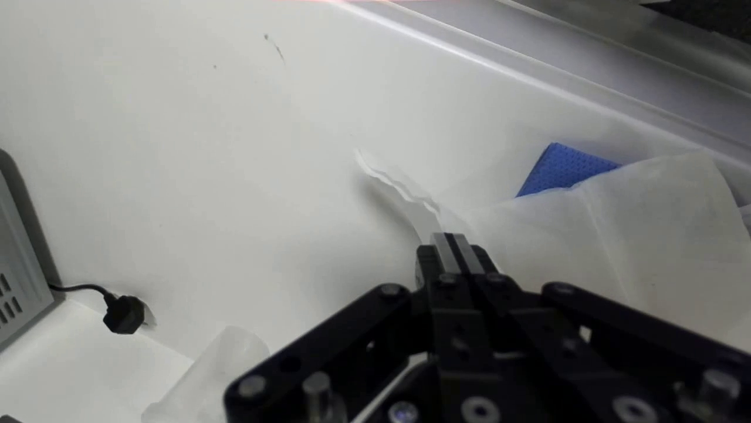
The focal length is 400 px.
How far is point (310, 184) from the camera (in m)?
0.342
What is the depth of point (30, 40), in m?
0.354
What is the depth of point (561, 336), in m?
0.092
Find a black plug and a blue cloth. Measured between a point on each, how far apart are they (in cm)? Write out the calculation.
Black plug: pixel (124, 318), depth ≈ 53.9 cm
Blue cloth: pixel (564, 166), depth ≈ 25.5 cm
Offset in the image plane ≈ 48.4 cm
Depth offset = 53.9 - 25.5 = 28.4 cm
Total distance = √(offset in the image plane² + depth offset²) = √(48.4² + 28.4²) = 56.1 cm
